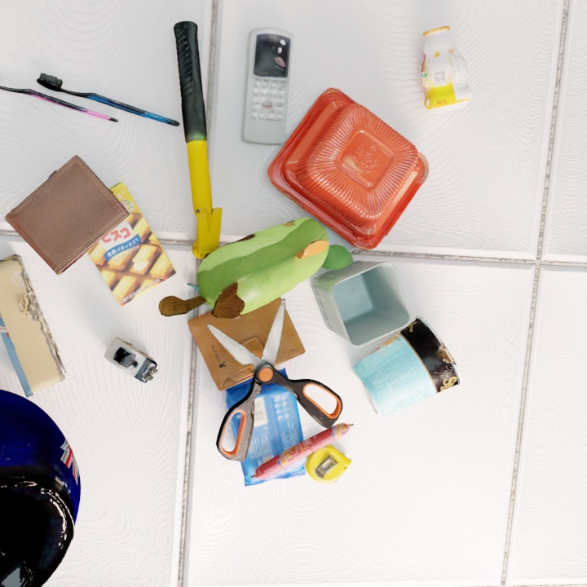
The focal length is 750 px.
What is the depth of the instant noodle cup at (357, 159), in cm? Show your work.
Edge pixels: (295, 129), (404, 210)
True size across the view ≈ 17.9 cm
Size in the image = √((404 − 295)² + (210 − 129)²) = 136 px
Depth = focal length × true size / size in the image = 750 × 17.9 / 136 = 98.7 cm
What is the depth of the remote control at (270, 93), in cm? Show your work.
Edge pixels: (270, 28), (263, 144)
True size across the view ≈ 15.5 cm
Size in the image = √((270 − 263)² + (144 − 28)²) = 116 px
Depth = focal length × true size / size in the image = 750 × 15.5 / 116 = 100.2 cm
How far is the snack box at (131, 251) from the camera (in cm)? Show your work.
Edge pixels: (111, 187), (166, 279)
True size across the view ≈ 14.0 cm
Size in the image = √((166 − 111)² + (279 − 187)²) = 107 px
Depth = focal length × true size / size in the image = 750 × 14.0 / 107 = 98.1 cm
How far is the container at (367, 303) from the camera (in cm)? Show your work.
Edge pixels: (322, 317), (400, 288)
True size across the view ≈ 11.1 cm
Size in the image = √((400 − 322)² + (317 − 288)²) = 83 px
Depth = focal length × true size / size in the image = 750 × 11.1 / 83 = 100.3 cm
